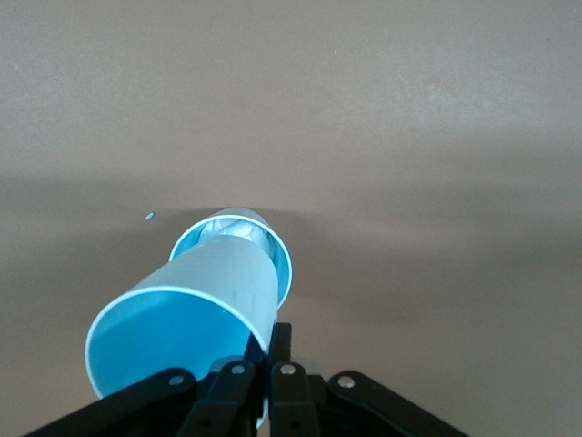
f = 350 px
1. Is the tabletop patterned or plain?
Plain, with a slight sheen
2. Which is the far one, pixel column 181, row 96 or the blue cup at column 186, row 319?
pixel column 181, row 96
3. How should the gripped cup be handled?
Hold it gently by the wall so it doesn't get squashed or slip.
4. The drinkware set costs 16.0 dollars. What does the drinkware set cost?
The drinkware set costs 16.0 dollars.
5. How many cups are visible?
There are two cups.
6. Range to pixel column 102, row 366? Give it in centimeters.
approx. 14.0 centimetres
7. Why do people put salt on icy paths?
Salt lowers the freezing point of water, which helps melt the ice.
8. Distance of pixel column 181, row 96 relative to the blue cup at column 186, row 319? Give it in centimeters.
approx. 16.9 centimetres
